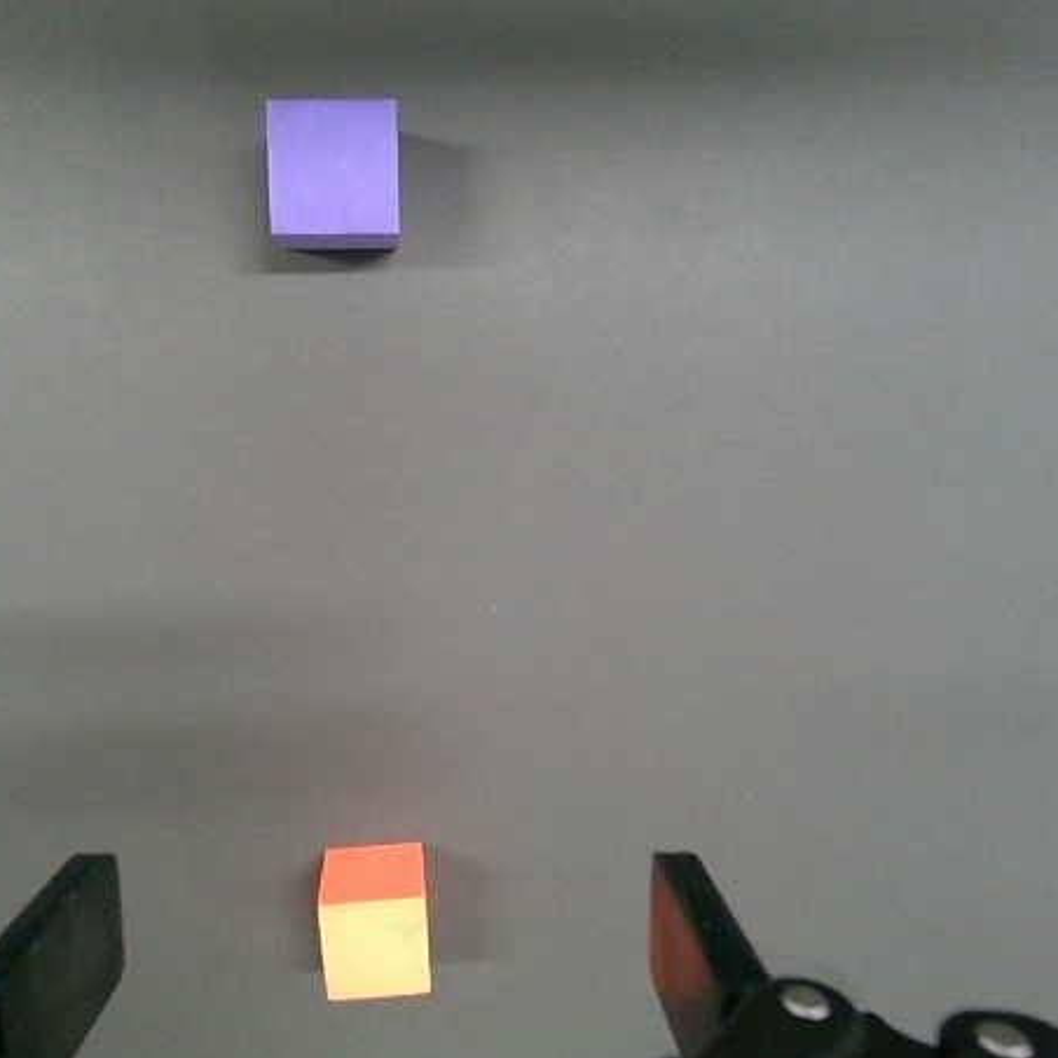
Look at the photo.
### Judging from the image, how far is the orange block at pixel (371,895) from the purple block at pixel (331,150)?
Roughly 15.6 inches

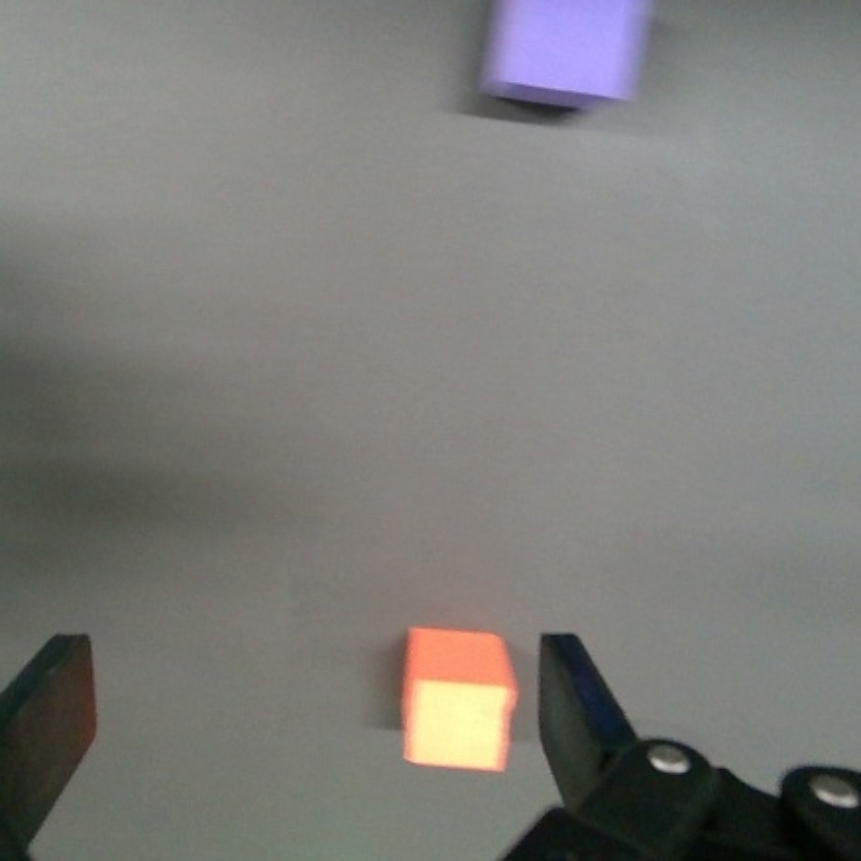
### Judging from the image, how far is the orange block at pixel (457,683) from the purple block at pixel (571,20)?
Roughly 15.5 inches

